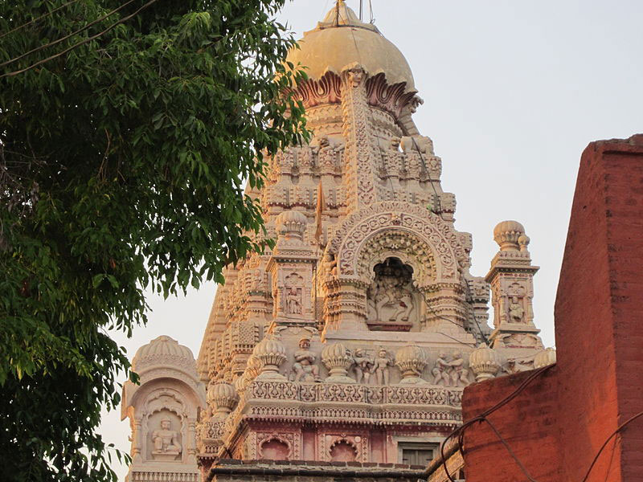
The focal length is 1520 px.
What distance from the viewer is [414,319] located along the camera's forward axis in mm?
39750

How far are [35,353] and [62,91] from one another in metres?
2.69

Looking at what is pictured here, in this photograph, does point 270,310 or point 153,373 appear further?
point 270,310

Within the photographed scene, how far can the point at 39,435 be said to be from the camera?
16.5 meters

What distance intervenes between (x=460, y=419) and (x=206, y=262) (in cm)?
1871

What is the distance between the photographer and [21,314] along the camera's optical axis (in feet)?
49.1

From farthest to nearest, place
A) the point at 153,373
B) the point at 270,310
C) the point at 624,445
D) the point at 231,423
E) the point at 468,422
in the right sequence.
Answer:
the point at 270,310 → the point at 231,423 → the point at 153,373 → the point at 468,422 → the point at 624,445

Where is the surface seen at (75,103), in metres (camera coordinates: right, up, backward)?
(-2.61, 1.46, -16.06)

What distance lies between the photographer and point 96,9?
621 inches

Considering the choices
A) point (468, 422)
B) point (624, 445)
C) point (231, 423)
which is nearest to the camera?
point (624, 445)

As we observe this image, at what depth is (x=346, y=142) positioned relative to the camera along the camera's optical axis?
44875 mm

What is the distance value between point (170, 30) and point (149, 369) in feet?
46.7

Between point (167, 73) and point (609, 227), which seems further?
point (167, 73)

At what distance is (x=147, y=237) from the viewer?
1628 centimetres

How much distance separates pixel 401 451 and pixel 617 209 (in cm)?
2161

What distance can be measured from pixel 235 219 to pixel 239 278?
91.2ft

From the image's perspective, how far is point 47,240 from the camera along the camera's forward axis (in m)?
16.1

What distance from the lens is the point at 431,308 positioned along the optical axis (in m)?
38.8

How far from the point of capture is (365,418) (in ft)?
112

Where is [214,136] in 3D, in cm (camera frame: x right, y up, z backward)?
(-114, 112, -1614)

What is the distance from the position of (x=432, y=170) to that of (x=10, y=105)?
31.3m

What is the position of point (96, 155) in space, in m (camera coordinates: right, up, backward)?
(-2.44, 0.93, -16.41)
